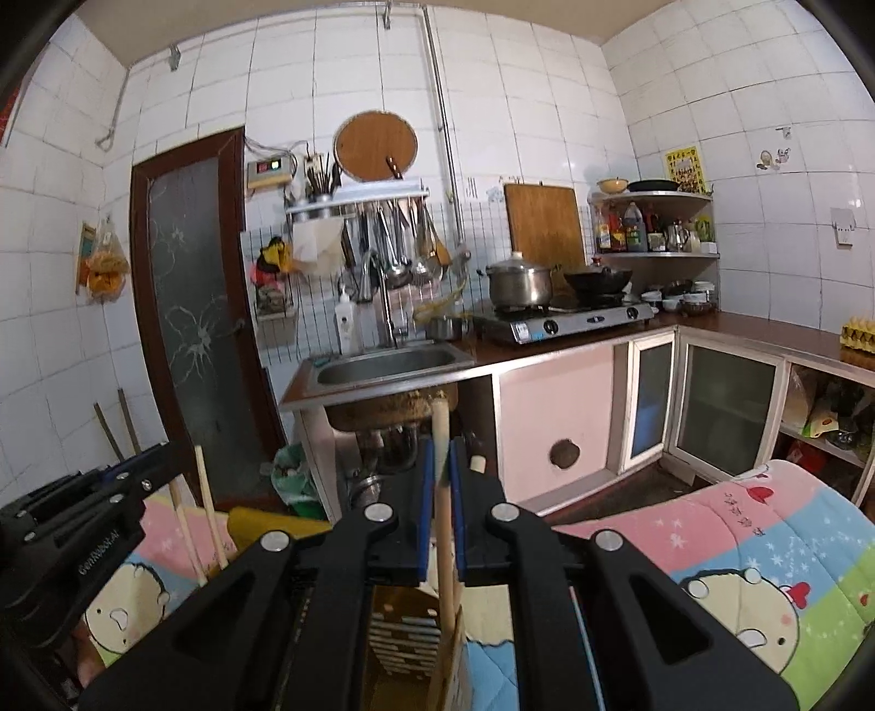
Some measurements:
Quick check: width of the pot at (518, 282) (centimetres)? Approximately 22.9 cm
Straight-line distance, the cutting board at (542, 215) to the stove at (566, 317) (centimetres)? Approximately 70.7 cm
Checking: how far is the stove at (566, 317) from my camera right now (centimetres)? Approximately 110.2 cm
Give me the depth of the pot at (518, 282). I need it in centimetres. Approximately 114.8 cm
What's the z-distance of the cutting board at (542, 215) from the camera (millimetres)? Approximately 1515 mm
